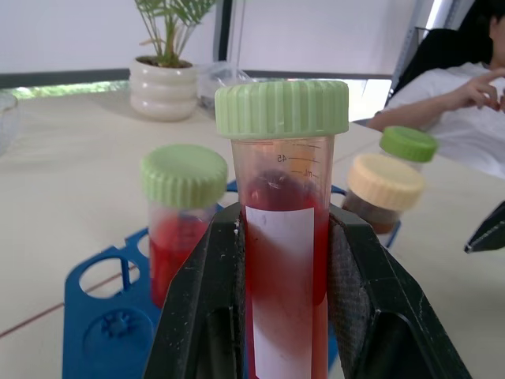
If this photo is mirrored horizontally, which side of the green cap near [301, 108] will the cream cap near [379, 179] be on, left or right? left
Suppose the picture is drawn on a screen starting at its bottom row. Which shows up first, the cream cap near [379, 179] or the green cap near [301, 108]? the cream cap
If the cream cap near [379, 179] were moved to exactly where the green cap near [301, 108] is, would it look bigger in the photo? yes
For a time-of-flight sensor at the lens, would the green cap near [301, 108] or the cream cap near [379, 179] return its echo earlier? Answer the green cap near [301, 108] or the cream cap near [379, 179]. the green cap
Measured horizontally, which is nearer the left border of the photo: the cream cap near [379, 179] or the green cap near [301, 108]? the green cap
